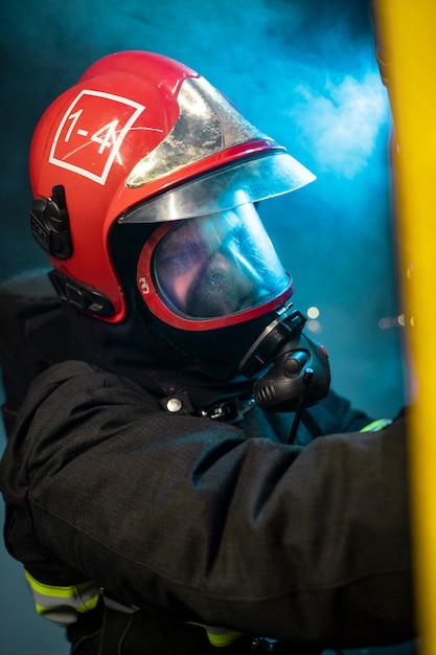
### Tell me the distance from the viewpoint to the mask face seal at (212, 270).
(1) 1.28 metres
(2) 2.70 metres
(1) 1.28 metres

### What's the as-the-crow-flies distance from the helmet number decal at (93, 135) to the helmet side clip at (52, 224)?
(1) 0.06 metres
(2) 0.23 metres
(3) 0.11 metres
(4) 0.47 metres
(3) 0.11 metres

### What is the distance between the camera and the helmet number decal at (93, 135)?
(1) 1.27 metres
(2) 0.72 metres
(1) 1.27 metres

### Say the depth of the helmet side clip at (52, 224).
(1) 0.61 metres
(2) 1.29 metres
(2) 1.29 metres

### does the reflective stripe at (63, 600) sit further than 3 metres away from the lens
(1) Yes
(2) No
(2) No

